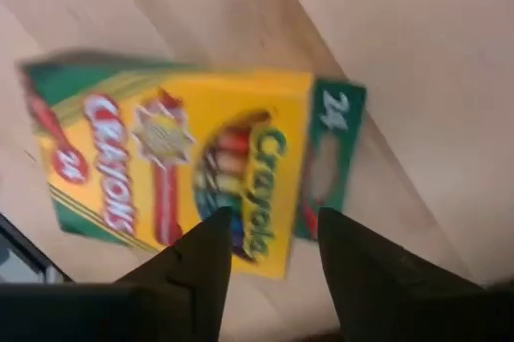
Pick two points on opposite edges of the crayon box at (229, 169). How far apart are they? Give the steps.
True size ~ 11.6 cm
Edges: (42, 152), (347, 180)
Apparent size = sqrt((347 - 42)**2 + (180 - 152)**2) = 306 px
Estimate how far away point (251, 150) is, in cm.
10.2
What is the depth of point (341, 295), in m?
0.09
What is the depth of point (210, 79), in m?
0.10
